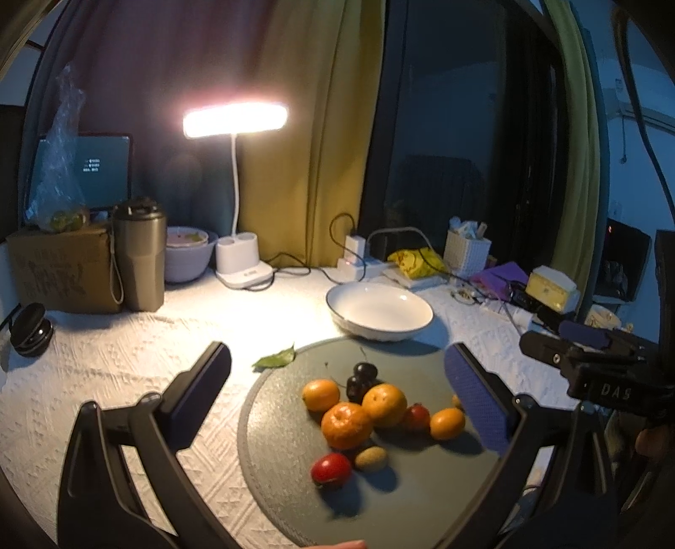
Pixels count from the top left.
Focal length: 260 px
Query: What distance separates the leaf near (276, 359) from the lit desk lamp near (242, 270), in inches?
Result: 10
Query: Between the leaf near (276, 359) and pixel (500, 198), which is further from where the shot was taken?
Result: pixel (500, 198)
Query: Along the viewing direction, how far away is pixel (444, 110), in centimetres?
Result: 64
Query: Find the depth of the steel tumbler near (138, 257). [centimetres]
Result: 28
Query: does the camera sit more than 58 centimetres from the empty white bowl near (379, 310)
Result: no
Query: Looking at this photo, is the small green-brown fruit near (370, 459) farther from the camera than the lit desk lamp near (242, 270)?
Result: no
